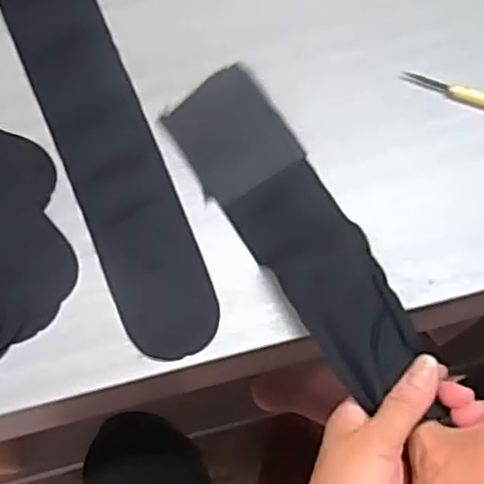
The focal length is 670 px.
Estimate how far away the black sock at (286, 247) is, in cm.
45.8
